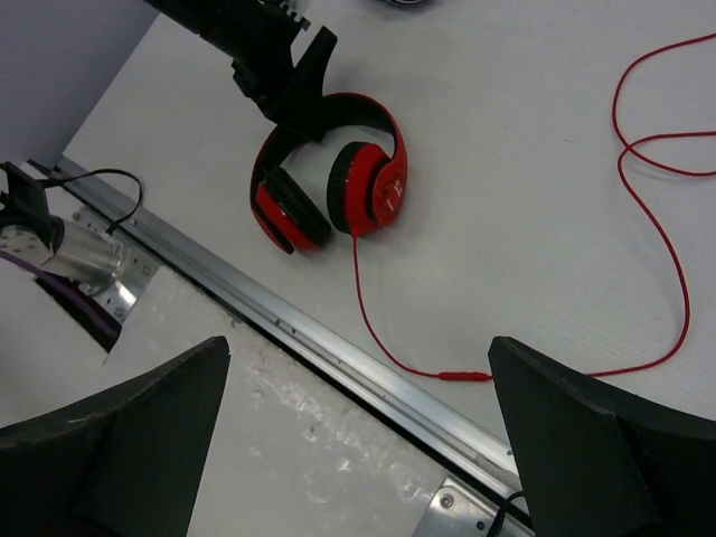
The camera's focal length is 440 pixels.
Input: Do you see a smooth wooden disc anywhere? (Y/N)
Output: N
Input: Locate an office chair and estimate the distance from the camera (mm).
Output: I can't answer that: there isn't an office chair in the photo.
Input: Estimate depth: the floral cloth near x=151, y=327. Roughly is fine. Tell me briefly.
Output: I'd need a view that shows the floral cloth, and this one doesn't.
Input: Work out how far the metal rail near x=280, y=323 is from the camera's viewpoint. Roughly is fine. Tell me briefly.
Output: The camera is 463 millimeters from the metal rail near x=280, y=323.
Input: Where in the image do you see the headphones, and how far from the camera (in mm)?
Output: x=364, y=186, 384 millimeters
